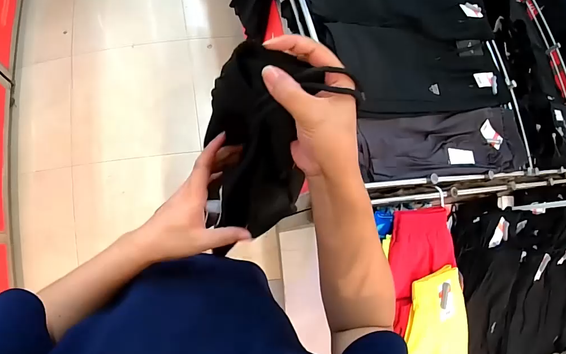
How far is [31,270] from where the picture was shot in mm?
1178

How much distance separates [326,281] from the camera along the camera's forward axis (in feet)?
1.288

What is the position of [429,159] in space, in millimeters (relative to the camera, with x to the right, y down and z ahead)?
(394, -54, 869)

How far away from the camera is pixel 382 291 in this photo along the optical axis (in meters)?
0.380

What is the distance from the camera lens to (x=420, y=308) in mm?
691

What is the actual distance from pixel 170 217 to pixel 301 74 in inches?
8.33

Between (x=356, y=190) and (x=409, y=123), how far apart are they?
653 millimetres

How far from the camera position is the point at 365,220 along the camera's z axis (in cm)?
34.4

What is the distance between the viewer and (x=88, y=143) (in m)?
1.337

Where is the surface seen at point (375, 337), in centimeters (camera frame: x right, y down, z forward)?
(11.1, 16.5, 34.3)

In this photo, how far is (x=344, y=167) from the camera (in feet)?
1.021

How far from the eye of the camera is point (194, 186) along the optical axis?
0.367 metres

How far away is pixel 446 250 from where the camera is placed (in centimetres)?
75.5

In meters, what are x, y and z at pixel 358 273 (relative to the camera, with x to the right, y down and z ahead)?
(0.086, 0.100, 0.364)

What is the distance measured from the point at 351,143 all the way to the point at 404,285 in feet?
1.784

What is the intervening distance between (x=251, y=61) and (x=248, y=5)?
0.916 m
